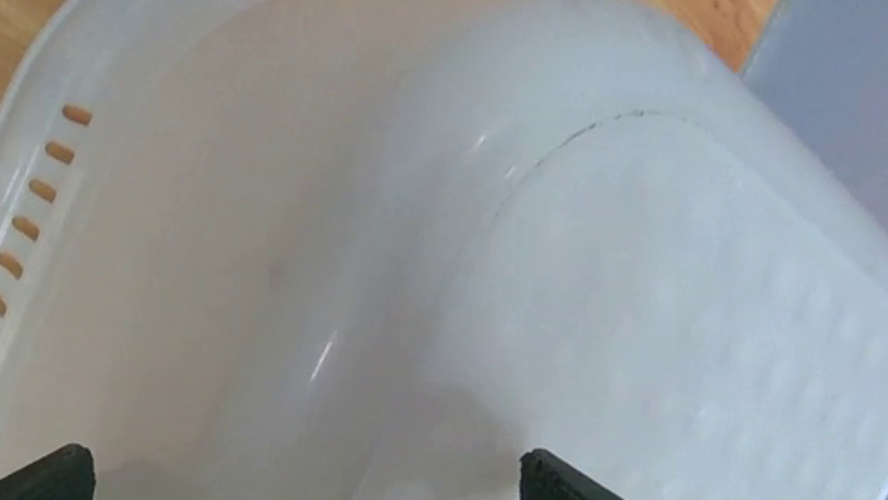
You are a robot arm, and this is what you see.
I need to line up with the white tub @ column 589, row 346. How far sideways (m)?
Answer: The lateral move that lines the hand up with the white tub @ column 589, row 346 is 0.054 m to the right.
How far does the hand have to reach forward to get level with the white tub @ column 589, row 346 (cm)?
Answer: For the fingertips to be even with the white tub @ column 589, row 346, the arm must advance 1.5 cm.
